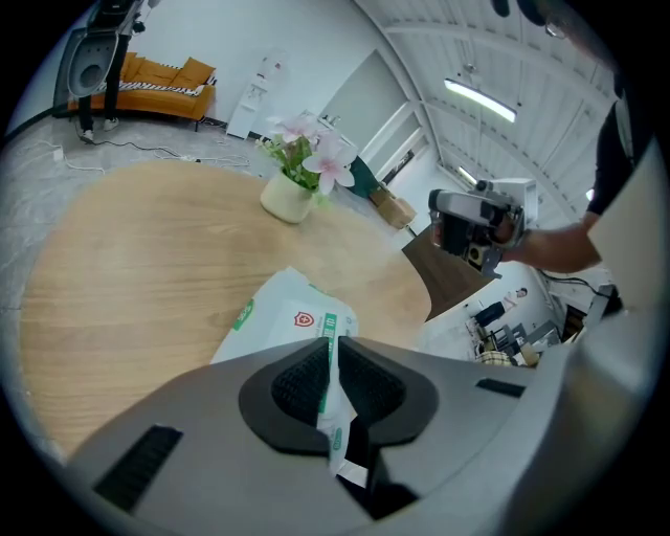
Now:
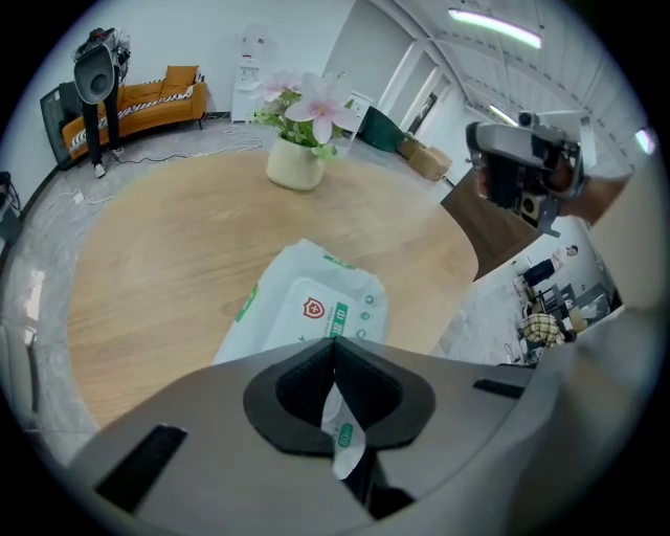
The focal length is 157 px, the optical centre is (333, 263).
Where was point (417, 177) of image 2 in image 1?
[383, 223]
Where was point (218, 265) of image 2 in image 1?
[207, 276]
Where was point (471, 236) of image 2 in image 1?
[426, 280]
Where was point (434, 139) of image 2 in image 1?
[404, 192]
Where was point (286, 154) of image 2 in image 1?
[283, 188]
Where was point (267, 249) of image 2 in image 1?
[255, 270]
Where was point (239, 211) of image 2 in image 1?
[231, 229]
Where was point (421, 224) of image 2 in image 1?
[384, 267]
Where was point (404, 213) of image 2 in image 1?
[371, 255]
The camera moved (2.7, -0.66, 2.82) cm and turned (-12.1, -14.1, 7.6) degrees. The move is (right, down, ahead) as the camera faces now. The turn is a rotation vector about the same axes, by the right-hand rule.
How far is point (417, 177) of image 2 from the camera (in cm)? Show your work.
Match in image 1: (383, 223)
Lens distortion: too large to triangulate
Estimated depth: about 264.0 cm
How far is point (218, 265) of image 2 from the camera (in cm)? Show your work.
Match in image 1: (207, 276)
Lens distortion: too large to triangulate
Estimated depth: about 14.8 cm
